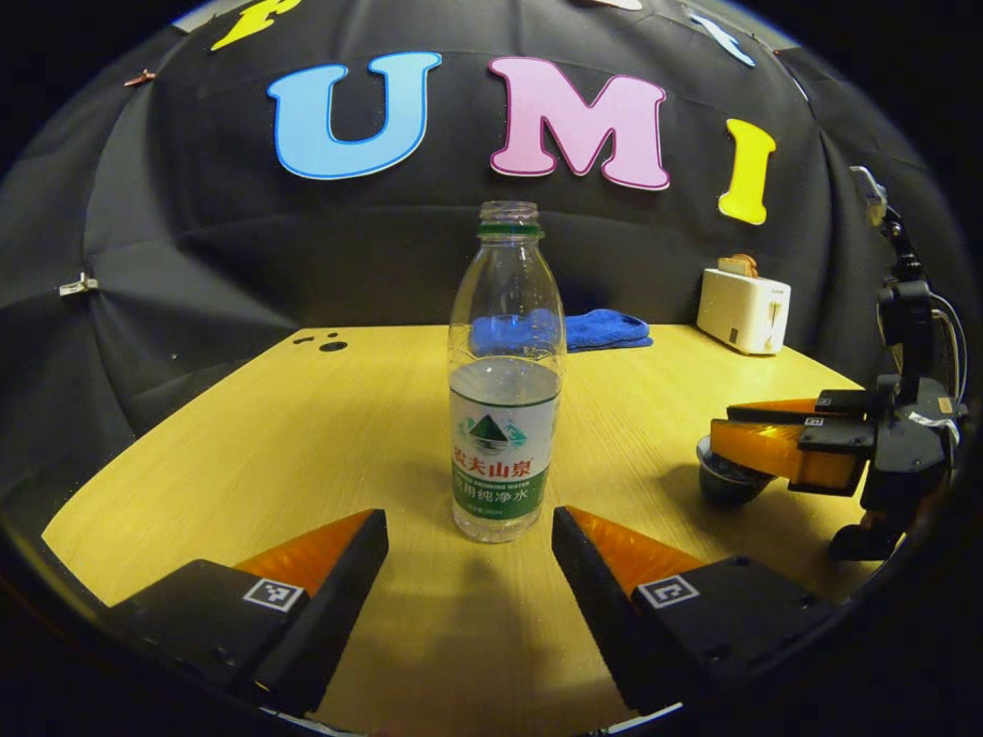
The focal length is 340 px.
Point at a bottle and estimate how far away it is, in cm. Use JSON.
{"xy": [507, 336], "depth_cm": 14.7}
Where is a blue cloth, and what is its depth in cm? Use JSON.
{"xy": [602, 328], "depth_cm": 55.8}
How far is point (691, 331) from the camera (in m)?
0.621
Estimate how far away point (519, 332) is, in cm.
14.7
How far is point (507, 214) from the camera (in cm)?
13.8
